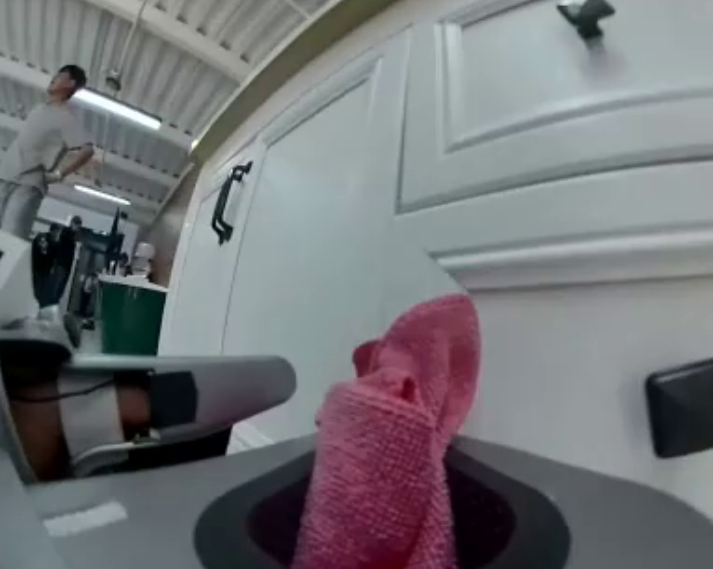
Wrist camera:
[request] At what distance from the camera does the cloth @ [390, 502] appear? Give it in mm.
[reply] Relative to the camera, the cloth @ [390, 502] sits at a depth of 63 mm.
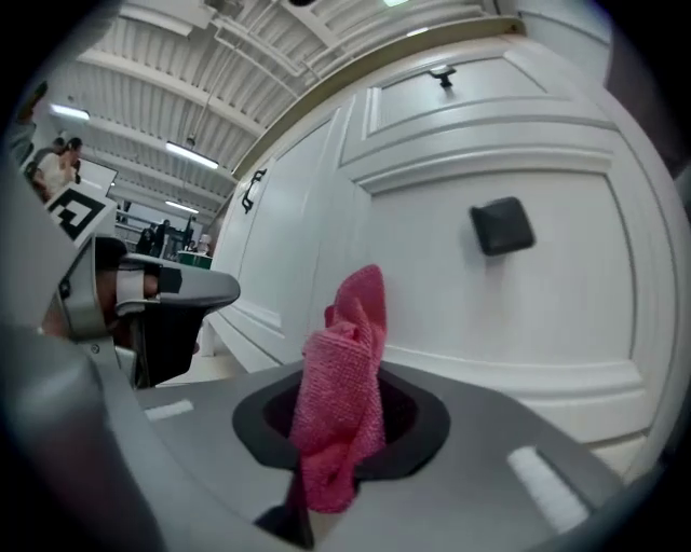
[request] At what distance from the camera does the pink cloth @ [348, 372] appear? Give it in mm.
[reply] Relative to the camera, the pink cloth @ [348, 372] sits at a depth of 70 mm.
